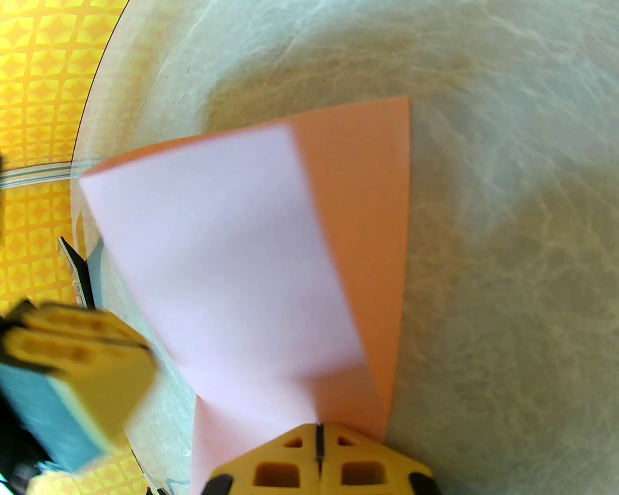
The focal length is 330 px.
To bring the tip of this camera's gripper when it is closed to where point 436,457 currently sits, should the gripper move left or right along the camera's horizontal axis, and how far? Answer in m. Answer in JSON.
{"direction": "right", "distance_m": 0.028}

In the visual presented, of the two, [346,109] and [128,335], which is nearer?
[346,109]

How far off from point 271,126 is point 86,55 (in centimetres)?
50.2

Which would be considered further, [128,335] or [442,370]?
[128,335]

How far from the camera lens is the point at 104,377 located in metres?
0.083

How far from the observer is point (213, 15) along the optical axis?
3.94 inches

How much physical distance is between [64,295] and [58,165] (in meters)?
0.325

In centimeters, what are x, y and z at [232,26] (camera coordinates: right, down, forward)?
(-3.1, -9.0, 9.2)

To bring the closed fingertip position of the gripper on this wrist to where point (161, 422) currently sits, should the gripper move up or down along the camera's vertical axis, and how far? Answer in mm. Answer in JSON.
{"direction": "down", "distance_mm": 90}

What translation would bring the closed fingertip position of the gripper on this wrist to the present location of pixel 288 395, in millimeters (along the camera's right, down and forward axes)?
(-11, -9, 5)

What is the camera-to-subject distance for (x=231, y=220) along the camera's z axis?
9.1 centimetres

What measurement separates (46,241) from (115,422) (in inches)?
29.85

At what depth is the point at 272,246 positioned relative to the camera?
0.277 ft

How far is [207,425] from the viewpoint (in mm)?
138

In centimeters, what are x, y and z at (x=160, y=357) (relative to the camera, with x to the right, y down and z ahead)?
(-10.2, 6.0, 18.9)

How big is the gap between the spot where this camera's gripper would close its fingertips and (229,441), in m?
0.064

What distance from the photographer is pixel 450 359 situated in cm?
6.1

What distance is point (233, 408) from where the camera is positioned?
0.118m

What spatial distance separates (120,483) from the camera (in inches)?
21.88

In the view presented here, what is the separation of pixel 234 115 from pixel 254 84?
0.013 metres

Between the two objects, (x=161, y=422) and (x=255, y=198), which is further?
(x=161, y=422)

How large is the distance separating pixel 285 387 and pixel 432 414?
4.7 cm

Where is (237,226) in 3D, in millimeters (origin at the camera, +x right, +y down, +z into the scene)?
(-22, -11, 91)

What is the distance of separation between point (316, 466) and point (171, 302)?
0.286ft

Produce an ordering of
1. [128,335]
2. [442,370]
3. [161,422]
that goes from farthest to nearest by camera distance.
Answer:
[161,422]
[128,335]
[442,370]

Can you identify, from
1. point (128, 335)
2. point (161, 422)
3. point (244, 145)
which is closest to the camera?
point (244, 145)

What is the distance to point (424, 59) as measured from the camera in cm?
5.3
